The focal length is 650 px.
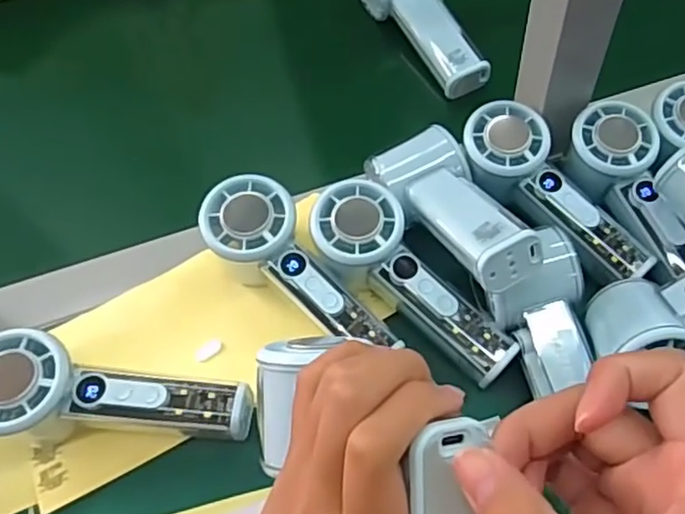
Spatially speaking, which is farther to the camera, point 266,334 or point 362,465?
point 266,334

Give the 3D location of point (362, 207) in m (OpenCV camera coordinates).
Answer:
(0.015, -0.032, 0.405)

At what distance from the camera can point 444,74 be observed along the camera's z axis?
495 millimetres

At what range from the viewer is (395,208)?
1.331 feet

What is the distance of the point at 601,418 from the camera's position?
19.6cm

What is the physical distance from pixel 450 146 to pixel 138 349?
0.244 m

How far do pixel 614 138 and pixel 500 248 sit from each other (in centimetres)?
13.8

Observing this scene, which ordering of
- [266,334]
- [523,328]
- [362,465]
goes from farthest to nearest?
[266,334] → [523,328] → [362,465]

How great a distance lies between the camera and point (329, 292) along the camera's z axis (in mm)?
401

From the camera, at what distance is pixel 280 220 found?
1.358 feet

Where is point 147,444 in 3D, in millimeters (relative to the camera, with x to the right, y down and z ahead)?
(-116, 113, 422)

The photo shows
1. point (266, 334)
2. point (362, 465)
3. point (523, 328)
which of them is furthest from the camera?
point (266, 334)

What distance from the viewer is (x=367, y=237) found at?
1.313ft

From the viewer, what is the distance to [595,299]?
1.287 feet

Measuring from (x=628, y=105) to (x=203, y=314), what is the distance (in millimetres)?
322

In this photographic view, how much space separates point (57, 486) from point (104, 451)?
0.030m

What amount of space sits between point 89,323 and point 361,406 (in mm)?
291

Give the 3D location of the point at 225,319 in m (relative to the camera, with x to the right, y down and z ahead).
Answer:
(-0.075, 0.041, 0.450)

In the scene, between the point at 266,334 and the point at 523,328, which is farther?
the point at 266,334

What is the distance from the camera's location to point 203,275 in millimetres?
465

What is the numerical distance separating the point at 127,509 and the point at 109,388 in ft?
0.274

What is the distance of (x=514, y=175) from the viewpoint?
416mm
